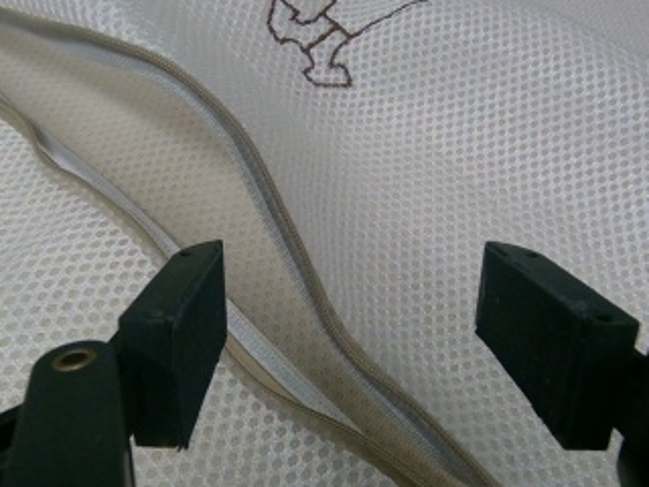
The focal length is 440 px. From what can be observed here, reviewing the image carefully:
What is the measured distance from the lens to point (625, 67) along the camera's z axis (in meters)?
0.191

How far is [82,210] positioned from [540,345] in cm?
14.5

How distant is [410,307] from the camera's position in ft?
0.488

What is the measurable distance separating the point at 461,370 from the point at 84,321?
11.8 cm

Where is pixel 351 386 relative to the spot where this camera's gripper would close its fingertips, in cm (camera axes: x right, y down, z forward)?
(0.2, 3.7, 2.2)

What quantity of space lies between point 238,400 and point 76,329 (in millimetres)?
55

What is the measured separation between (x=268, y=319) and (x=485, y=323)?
70mm

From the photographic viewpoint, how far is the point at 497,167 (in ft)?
0.579

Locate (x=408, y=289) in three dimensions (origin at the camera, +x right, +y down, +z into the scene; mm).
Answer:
(29, 16, 152)

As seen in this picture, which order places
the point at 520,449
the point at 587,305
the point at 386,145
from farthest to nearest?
the point at 386,145
the point at 520,449
the point at 587,305

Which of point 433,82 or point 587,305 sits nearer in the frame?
point 587,305

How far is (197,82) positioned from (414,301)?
121 millimetres

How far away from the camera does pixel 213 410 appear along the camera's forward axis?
127 mm

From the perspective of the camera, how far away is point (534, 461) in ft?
0.417

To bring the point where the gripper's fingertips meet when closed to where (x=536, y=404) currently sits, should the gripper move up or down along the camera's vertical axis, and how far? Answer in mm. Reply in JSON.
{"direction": "down", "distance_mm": 23}

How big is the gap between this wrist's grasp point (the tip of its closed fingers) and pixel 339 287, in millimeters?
37

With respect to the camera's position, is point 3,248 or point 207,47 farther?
point 207,47

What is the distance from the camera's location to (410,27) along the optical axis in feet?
0.634

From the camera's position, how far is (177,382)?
2.68 inches

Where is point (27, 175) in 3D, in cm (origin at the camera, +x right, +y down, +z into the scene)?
(-10.9, -2.5, 15.8)

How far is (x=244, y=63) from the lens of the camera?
180mm

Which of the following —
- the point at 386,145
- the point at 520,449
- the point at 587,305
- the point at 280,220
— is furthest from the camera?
the point at 386,145

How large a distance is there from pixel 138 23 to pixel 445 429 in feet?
0.635

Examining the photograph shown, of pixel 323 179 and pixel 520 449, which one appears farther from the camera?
pixel 323 179

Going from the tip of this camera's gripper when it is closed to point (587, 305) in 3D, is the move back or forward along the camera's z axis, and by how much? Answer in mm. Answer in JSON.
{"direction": "back", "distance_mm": 40}

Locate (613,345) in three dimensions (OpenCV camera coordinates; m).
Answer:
(0.045, 0.016, 0.069)

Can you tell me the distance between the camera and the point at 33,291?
13.6 cm
